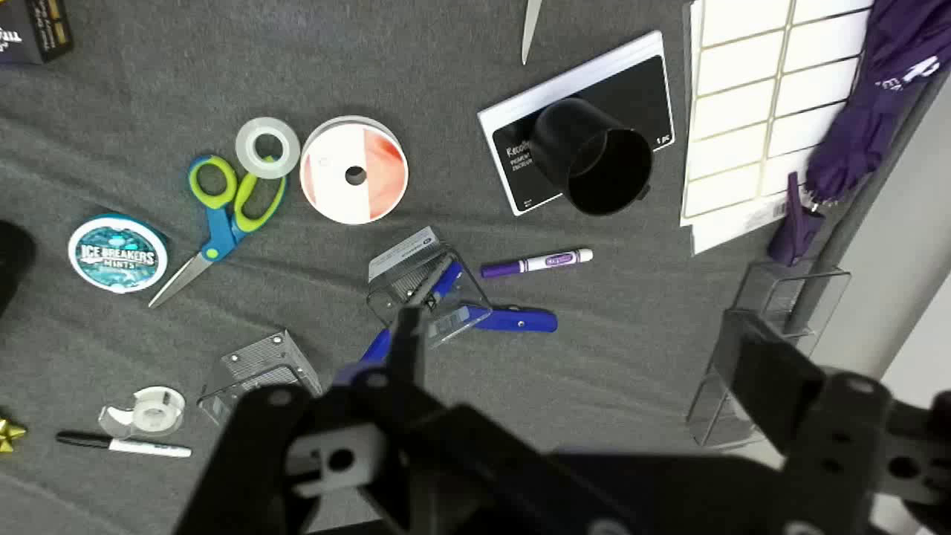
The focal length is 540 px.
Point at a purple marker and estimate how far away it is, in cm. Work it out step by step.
Position in the image: (573, 257)
Endpoints: (480, 273), (592, 253)
Span in the image = √((592 − 480)² + (273 − 253)²) = 114 px
Real span ≈ 14.1 cm
Distance from the camera = focal length × real span ÷ span in the image = 540 × 14.1 ÷ 114 = 66.8 cm
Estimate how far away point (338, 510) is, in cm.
78.9
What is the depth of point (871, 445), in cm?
9.0
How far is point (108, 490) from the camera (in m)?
0.670
